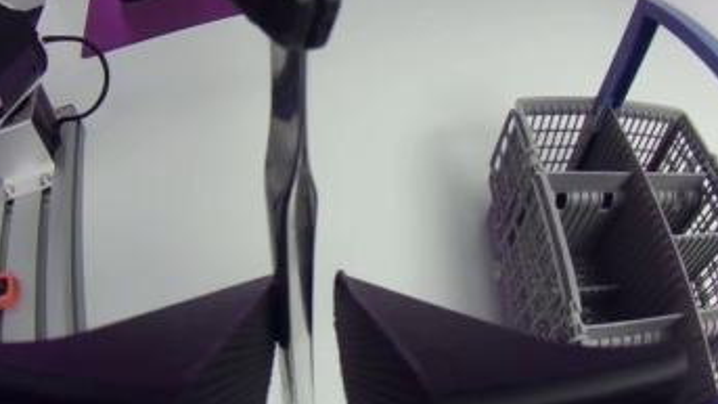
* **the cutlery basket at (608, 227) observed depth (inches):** 12
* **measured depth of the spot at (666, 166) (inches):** 12
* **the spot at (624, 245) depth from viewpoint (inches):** 11
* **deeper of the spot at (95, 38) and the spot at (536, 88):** spot at (95, 38)
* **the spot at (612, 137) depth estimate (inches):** 12
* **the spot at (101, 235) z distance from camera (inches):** 14
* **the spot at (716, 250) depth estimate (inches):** 10
